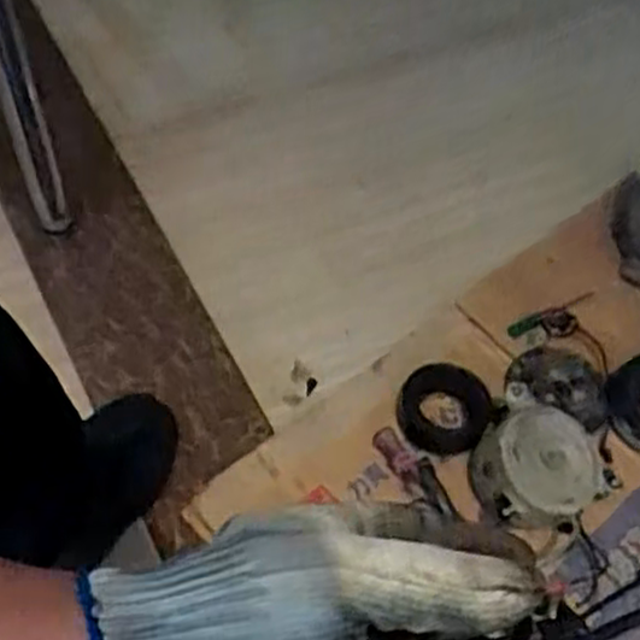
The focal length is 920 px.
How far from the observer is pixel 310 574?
256 millimetres

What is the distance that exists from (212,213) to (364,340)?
0.890 feet

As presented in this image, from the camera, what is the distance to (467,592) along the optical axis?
0.885 ft

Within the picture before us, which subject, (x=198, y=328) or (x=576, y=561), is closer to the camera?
(x=576, y=561)

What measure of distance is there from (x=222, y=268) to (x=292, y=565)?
817mm

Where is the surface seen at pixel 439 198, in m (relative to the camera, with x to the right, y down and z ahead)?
(0.145, -0.148, 1.125)

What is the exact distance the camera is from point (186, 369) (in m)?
0.935

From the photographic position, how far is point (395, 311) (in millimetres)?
1015

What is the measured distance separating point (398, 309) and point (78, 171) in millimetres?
391

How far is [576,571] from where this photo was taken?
839 millimetres

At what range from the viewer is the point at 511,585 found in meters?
0.275

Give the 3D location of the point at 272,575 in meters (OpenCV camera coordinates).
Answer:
(-0.013, 0.072, 0.256)

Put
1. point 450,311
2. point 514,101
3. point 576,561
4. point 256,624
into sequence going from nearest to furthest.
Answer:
point 256,624, point 576,561, point 450,311, point 514,101

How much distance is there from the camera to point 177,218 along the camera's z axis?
112.1 cm

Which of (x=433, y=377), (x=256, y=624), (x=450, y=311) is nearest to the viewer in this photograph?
(x=256, y=624)

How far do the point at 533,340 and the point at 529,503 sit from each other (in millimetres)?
248

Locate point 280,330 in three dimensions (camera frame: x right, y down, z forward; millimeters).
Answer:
(-45, 12, 1018)

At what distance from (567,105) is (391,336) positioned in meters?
0.702

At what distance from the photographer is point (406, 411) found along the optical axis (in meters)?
0.946

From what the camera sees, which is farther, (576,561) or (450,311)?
(450,311)

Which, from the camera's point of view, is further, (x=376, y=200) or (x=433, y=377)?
(x=376, y=200)

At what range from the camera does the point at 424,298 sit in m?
1.037

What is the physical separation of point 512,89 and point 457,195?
386 mm
